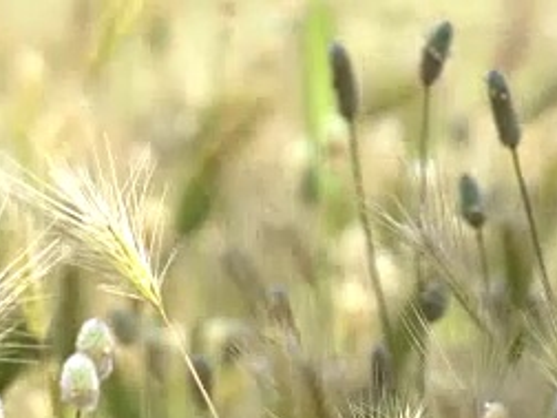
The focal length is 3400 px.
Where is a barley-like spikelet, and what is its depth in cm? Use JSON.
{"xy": [100, 222], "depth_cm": 82.0}
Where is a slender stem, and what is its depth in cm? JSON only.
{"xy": [368, 235], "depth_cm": 97.6}
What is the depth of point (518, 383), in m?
0.86
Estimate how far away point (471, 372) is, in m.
0.84
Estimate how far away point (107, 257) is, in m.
0.83
